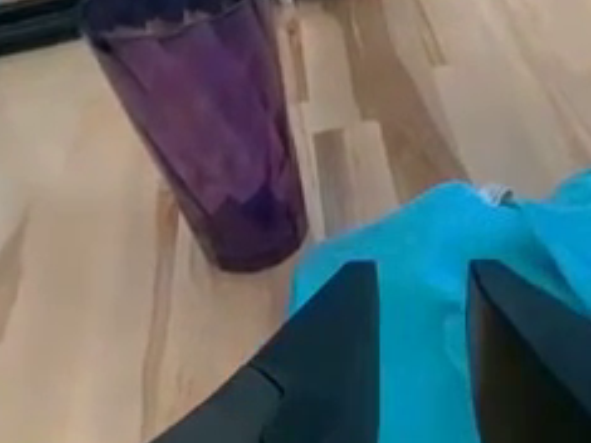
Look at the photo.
Let me know whether the spot at (431,54) is farther from the camera than 26 centimeters. Yes or no?
yes
What's the length of the vector from the spot at (147,381) to the spot at (413,278)? Use centimeters. Digits only.
14.6
Need depth of the spot at (46,91) from the camera. Use centimeters. Digits only.
66.1
I want to know how far the spot at (84,295) is from the camera. Use centimeters. Digits only.
47.1
I'd like the distance from the camera to the spot at (54,84). Use centimeters. Digits only.
67.0
Distance of the spot at (147,381) from the lens? Use centimeters. Digits only.
41.3
